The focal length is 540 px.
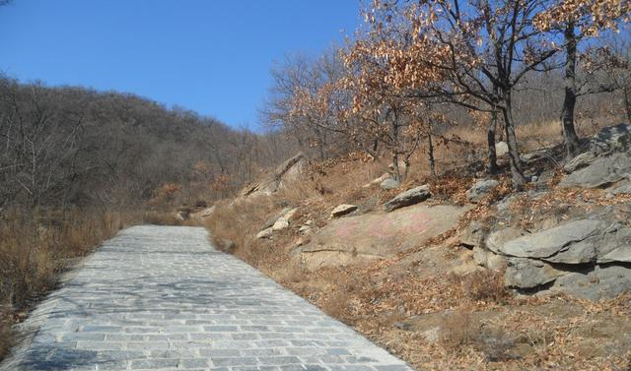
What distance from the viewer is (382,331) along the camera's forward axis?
6758mm

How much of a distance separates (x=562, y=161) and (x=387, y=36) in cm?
407

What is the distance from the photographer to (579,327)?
5.42 m

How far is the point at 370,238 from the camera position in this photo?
10.8 m

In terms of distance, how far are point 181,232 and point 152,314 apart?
601 inches

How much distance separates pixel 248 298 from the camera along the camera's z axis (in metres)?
8.62

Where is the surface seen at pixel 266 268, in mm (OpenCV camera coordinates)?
(-1094, 1856, 12016)

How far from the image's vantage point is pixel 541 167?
1084 cm

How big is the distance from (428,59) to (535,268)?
13.0 feet

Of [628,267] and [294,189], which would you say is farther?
[294,189]

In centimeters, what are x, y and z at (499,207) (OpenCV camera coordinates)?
(299, 35, 873)

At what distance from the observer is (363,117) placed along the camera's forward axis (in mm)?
13570

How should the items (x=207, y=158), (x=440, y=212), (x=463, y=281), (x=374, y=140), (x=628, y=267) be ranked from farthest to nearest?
(x=207, y=158) > (x=374, y=140) > (x=440, y=212) > (x=463, y=281) > (x=628, y=267)

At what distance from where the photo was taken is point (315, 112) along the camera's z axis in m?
16.9

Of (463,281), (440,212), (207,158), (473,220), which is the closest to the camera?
(463,281)

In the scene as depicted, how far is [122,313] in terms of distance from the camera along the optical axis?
6.84 metres

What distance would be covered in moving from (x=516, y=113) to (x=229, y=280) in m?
15.1

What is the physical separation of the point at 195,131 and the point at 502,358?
62841 mm

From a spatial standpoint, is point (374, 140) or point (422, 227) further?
point (374, 140)

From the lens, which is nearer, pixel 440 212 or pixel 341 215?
pixel 440 212

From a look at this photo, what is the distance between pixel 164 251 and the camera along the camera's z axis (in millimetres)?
14578

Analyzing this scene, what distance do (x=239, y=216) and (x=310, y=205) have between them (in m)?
4.06

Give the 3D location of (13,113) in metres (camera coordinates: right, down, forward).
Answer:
(-5.78, -1.38, 10.25)
